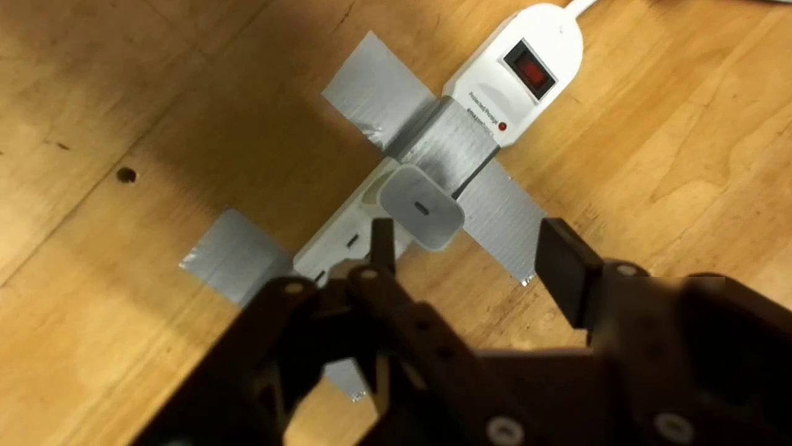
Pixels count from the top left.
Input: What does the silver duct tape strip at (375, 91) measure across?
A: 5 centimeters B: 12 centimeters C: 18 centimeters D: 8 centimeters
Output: A: 5 centimeters
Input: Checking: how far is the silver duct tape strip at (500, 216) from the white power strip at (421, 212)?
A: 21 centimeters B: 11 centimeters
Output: B: 11 centimeters
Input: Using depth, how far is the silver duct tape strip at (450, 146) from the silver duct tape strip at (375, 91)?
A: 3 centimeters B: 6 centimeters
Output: B: 6 centimeters
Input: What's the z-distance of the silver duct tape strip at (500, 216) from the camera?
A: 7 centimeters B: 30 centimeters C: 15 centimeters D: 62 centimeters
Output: B: 30 centimeters
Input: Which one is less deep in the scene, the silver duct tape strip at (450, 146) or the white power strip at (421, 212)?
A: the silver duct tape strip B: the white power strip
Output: B: the white power strip
